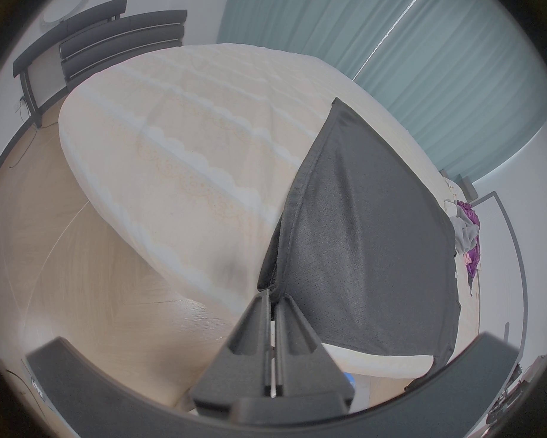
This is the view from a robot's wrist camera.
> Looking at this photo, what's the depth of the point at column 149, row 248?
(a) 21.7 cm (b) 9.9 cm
b
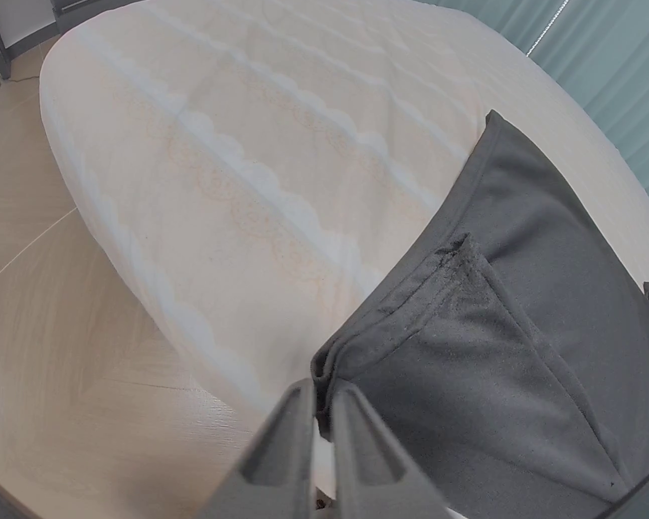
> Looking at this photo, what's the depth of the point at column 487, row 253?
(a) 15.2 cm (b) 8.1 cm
a
